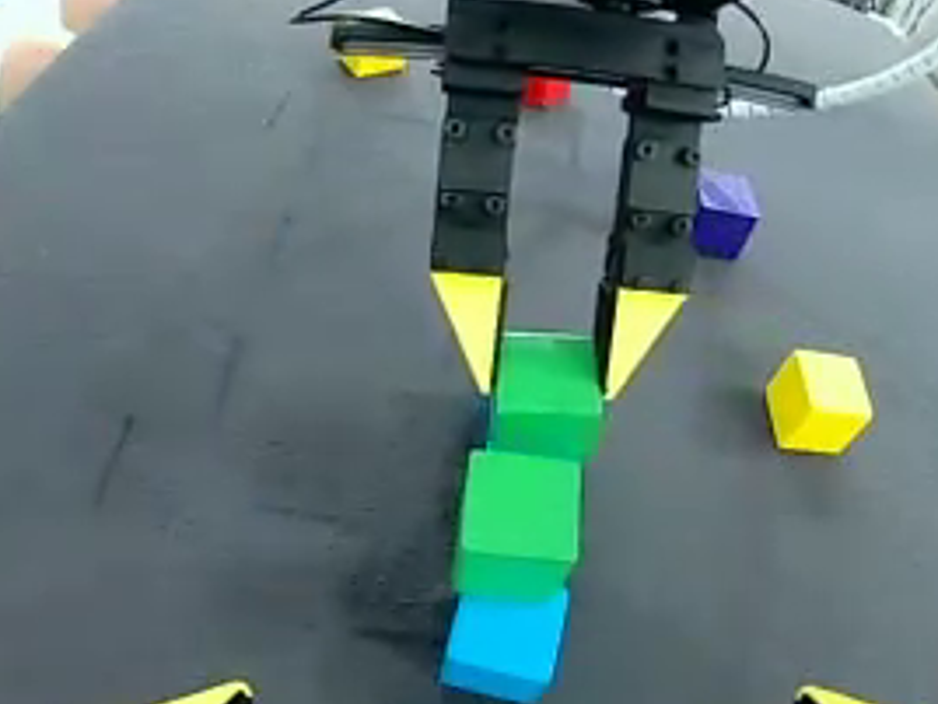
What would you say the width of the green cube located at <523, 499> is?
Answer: 3 cm
